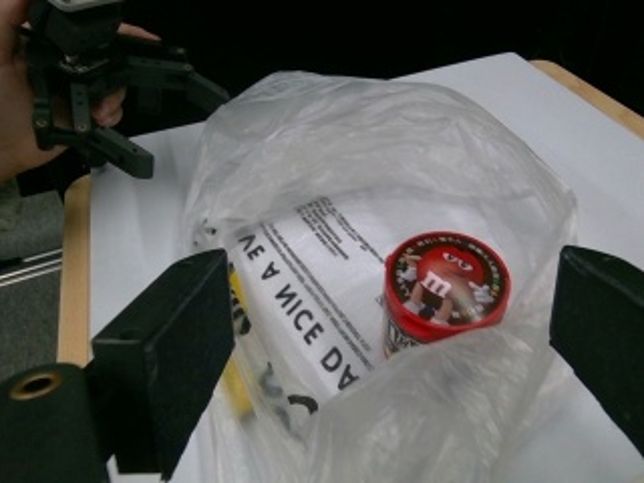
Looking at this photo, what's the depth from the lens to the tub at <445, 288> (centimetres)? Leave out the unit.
21.3
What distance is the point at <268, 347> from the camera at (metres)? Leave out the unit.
0.283
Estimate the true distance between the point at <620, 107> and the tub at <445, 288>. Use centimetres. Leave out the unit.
41.9
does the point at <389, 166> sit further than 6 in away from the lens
yes
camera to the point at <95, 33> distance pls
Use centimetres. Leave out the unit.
32.0
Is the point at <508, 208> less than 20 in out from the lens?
yes
